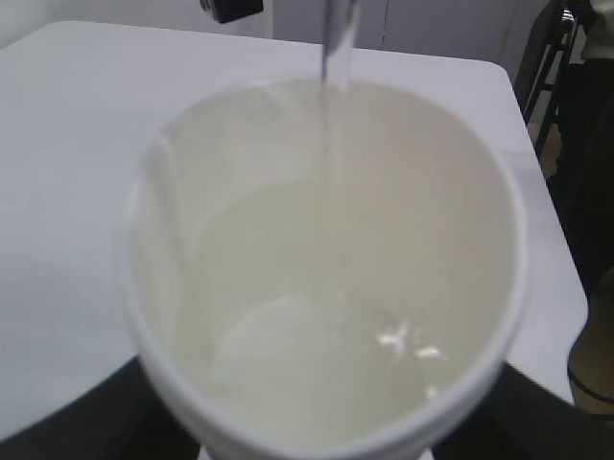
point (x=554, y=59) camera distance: 105.6 centimeters
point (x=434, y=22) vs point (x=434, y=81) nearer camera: Point (x=434, y=81)
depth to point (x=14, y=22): 57.9 centimeters
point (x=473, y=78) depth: 53.1 centimeters
